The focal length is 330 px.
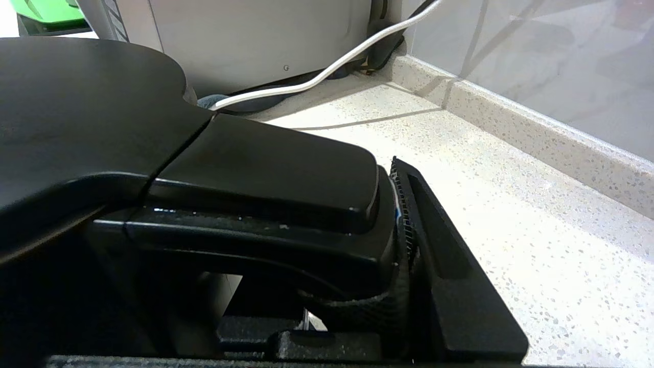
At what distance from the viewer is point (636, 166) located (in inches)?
12.87

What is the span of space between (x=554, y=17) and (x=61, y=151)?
1.454 ft

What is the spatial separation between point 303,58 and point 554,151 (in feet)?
1.113

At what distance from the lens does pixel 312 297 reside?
2.89 inches

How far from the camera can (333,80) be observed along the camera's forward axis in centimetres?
54.3

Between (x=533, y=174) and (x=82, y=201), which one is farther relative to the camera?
(x=533, y=174)

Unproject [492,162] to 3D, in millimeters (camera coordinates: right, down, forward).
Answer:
(196, -26, 396)

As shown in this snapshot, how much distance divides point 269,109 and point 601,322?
0.412 meters

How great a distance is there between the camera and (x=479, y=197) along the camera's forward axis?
0.348 m

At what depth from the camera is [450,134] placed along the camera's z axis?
44.1cm

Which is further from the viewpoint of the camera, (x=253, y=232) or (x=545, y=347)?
(x=545, y=347)

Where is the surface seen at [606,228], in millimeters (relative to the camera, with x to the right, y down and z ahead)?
(268, 43, 317)

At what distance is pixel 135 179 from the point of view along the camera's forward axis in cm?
6.6

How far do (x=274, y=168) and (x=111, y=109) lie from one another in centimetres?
4.4

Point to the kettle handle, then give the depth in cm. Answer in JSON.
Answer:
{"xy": [265, 168], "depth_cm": 7.6}

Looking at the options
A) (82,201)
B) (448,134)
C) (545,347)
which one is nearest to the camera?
(82,201)

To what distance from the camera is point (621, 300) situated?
10.15 inches

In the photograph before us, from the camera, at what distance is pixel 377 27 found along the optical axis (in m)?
0.521
